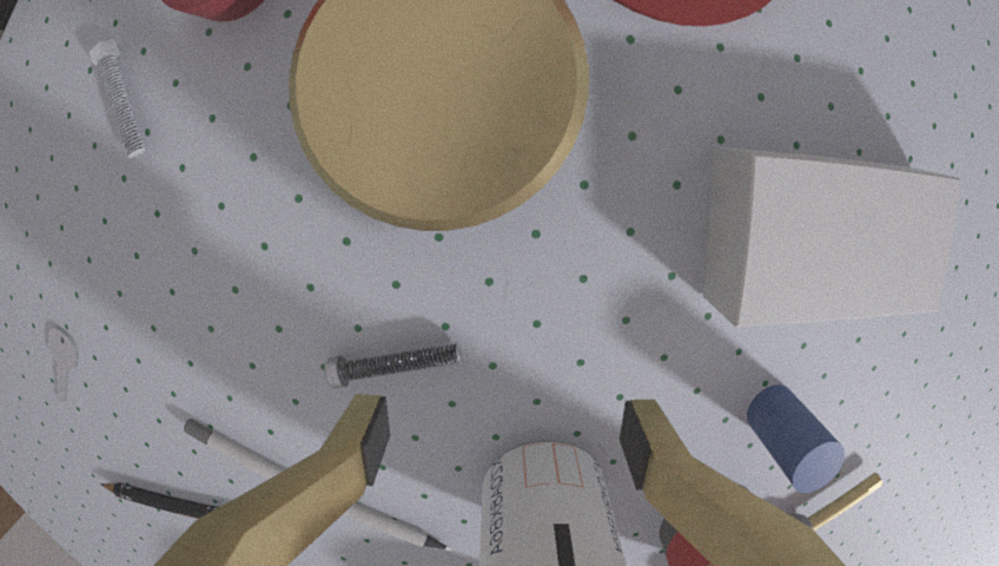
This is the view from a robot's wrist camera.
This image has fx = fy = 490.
<question>Is the target, the bolt at (117, 94), left or right of where the fingers are? Format: JSON</question>
<answer>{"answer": "left"}</answer>
<question>Is the target, the pen at (272, 469), left or right of where the fingers are? Format: JSON</question>
<answer>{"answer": "left"}</answer>
<question>Is the target, the pencil at (159, 500), left or right of where the fingers are? Format: JSON</question>
<answer>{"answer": "left"}</answer>
<question>Is the target, the cylinder at (795, 439), left or right of where the fingers are? Format: JSON</question>
<answer>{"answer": "right"}</answer>
<question>Is the target, the bolt at (389, 363), left or right of where the fingers are? Format: JSON</question>
<answer>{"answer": "left"}</answer>
<question>Is the target, the spot at (656, 109), left or right of where the fingers are? Format: JSON</question>
<answer>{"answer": "right"}</answer>
<question>How far ahead of the fingertips, along the approach axis, is the key at (64, 357), in m? Format: JSON</question>
<answer>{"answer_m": 0.04}</answer>
